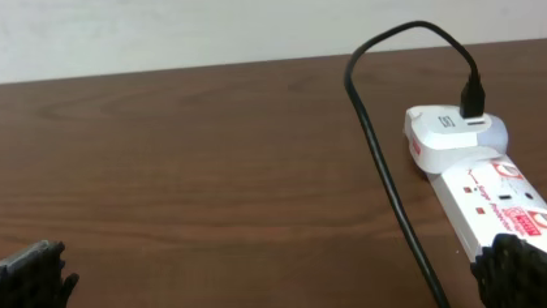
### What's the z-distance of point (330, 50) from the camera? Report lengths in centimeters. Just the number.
60.5

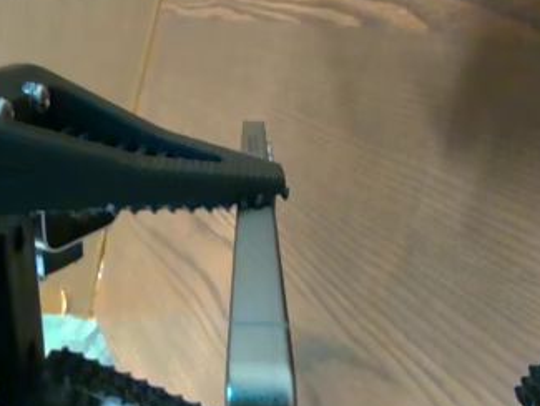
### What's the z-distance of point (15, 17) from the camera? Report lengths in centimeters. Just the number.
63.1

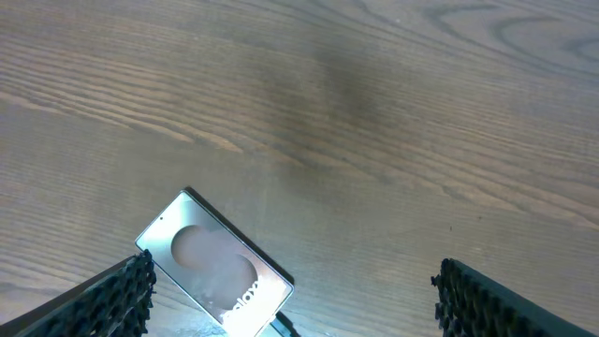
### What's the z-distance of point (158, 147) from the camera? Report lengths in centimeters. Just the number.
35.2

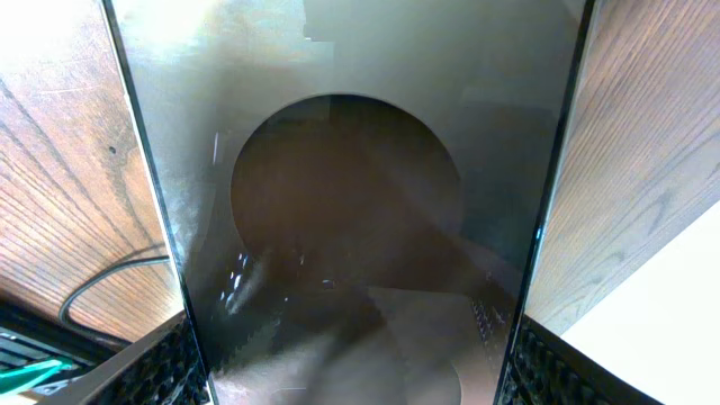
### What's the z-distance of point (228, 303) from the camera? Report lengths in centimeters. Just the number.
8.8

